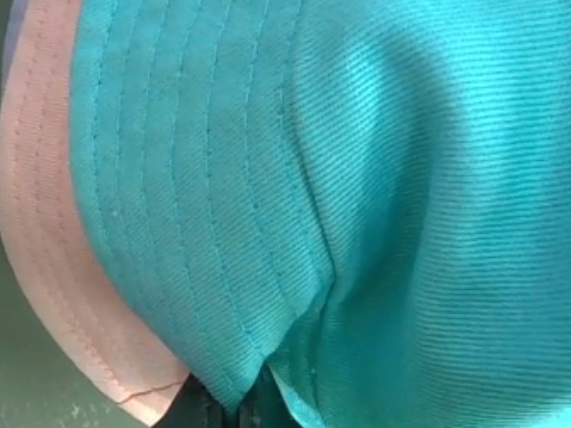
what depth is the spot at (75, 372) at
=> 24.5 cm
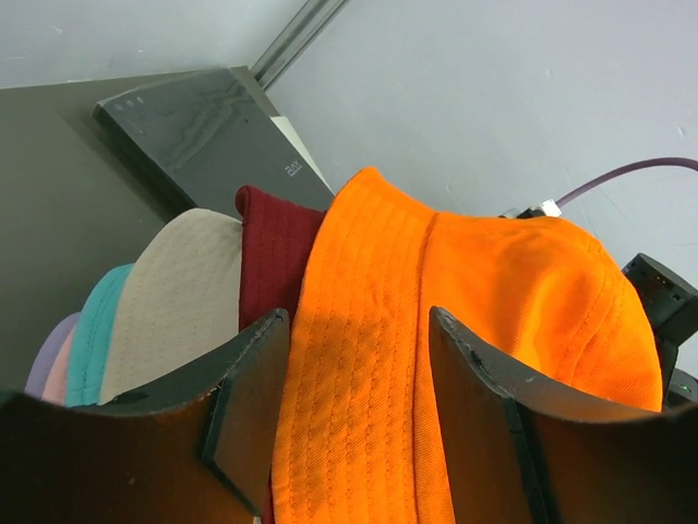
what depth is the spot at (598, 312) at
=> 16.0 cm
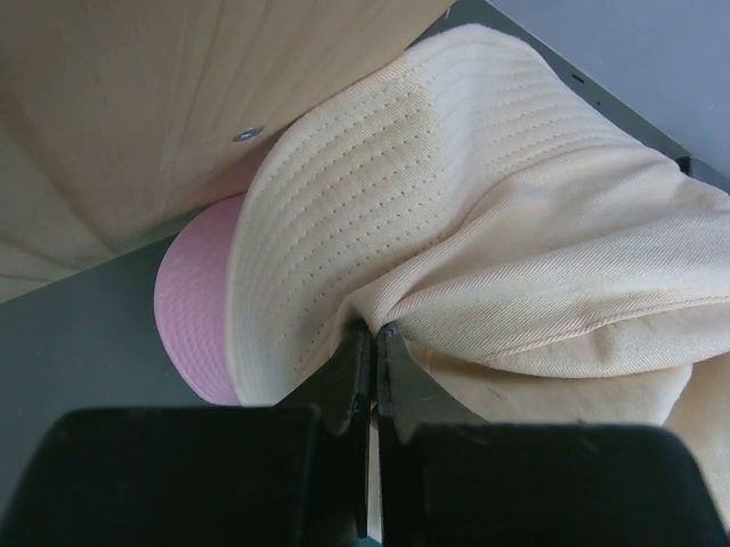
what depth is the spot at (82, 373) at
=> 28.3 cm
